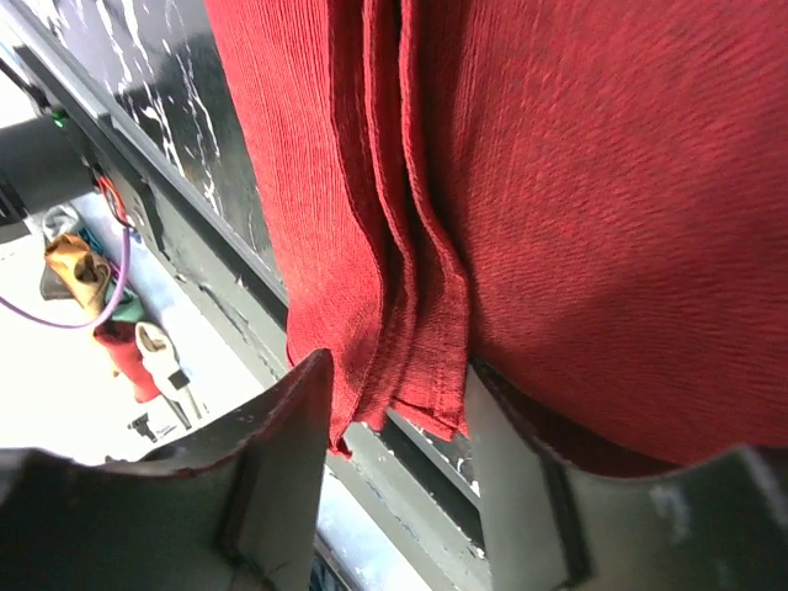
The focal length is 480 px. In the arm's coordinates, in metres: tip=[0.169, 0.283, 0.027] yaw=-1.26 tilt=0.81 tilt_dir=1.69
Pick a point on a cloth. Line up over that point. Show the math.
Cloth: at (534, 187)
Spot straight below the gripper: (401, 357)
Offset right in the image ~ 0.027 m
Offset up in the image ~ 0.066 m
Image right, in the arm's axes = (cos(yaw), sin(yaw)) = (cos(-1.26), sin(-1.26)) = (0.306, -0.952)
Image up, in the arm's axes = (-sin(yaw), cos(yaw)) = (0.952, 0.306)
Move = offset right * image right + offset up * image up = 0.027 * (0.306, -0.952) + 0.066 * (0.952, 0.306) = (0.071, -0.006) m
New position = tip + move = (0.169, 0.283) + (0.071, -0.006) = (0.240, 0.277) m
Distance to move = sqrt(0.071**2 + (-0.006)**2) = 0.071 m
Lined up before the move (within 0.02 m)? 0.071 >= 0.02, so no
